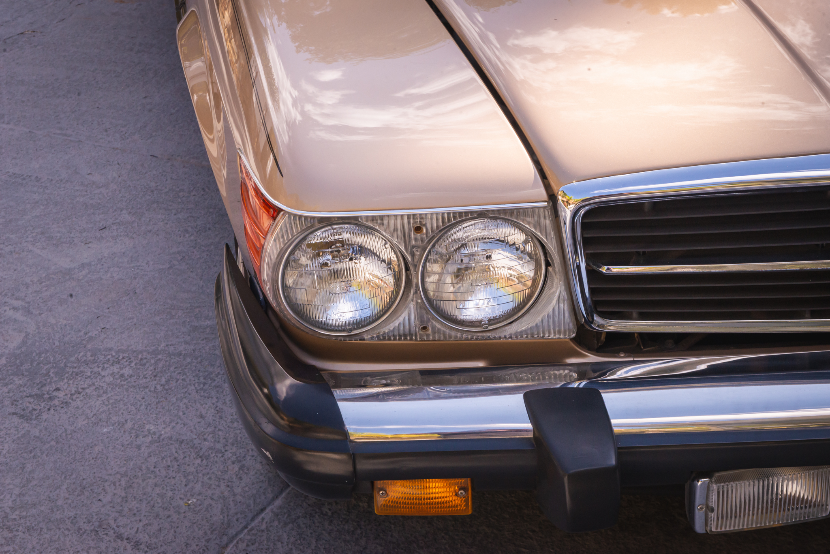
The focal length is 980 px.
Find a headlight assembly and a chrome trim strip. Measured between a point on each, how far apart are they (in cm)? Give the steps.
Headlight assembly: at (420, 275), depth: about 110.1 cm
Chrome trim strip: at (378, 212), depth: about 106.1 cm
Gap in the image plane: about 8.1 cm
Depth gap = 110.1 - 106.1 = 4.0 cm
Straight-line distance = sqrt(gap in the image plane^2 + depth gap^2) = sqrt(8.1^2 + 4.0^2) = 9.0 cm
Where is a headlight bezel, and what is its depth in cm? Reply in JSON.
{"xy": [412, 253], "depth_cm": 109.5}
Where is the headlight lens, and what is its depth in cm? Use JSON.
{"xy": [482, 272], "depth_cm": 111.2}
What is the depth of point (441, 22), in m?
1.212
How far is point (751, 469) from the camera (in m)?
1.078
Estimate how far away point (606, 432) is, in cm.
102.1
